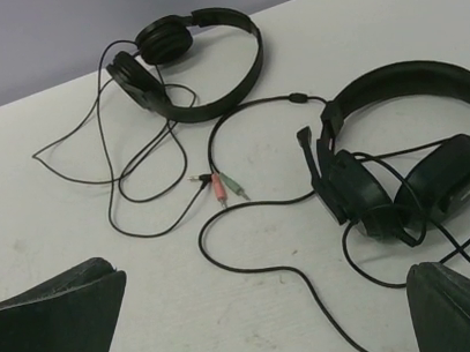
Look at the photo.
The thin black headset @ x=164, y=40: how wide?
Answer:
6.6 inches
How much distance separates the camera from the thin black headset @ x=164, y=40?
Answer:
23.7 inches
